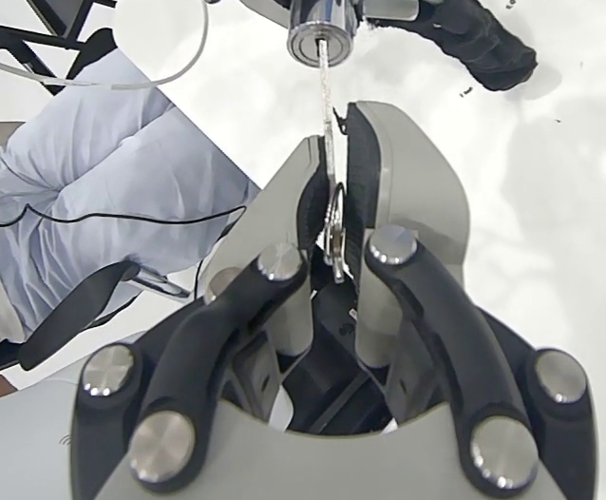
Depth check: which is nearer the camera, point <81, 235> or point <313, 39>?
Point <313, 39>.
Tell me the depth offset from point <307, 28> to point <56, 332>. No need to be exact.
~622 millimeters.
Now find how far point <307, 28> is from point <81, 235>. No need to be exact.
~709 millimeters.
